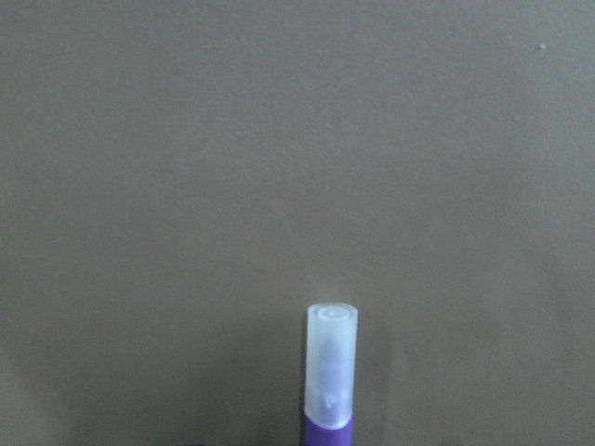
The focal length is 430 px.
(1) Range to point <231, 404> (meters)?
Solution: 0.146 m
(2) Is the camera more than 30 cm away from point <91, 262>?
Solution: no
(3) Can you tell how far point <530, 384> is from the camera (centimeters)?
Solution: 15.1 cm
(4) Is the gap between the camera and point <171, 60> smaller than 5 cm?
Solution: no
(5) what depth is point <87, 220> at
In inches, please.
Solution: 5.2 in
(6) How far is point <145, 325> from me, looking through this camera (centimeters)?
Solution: 13.9 cm
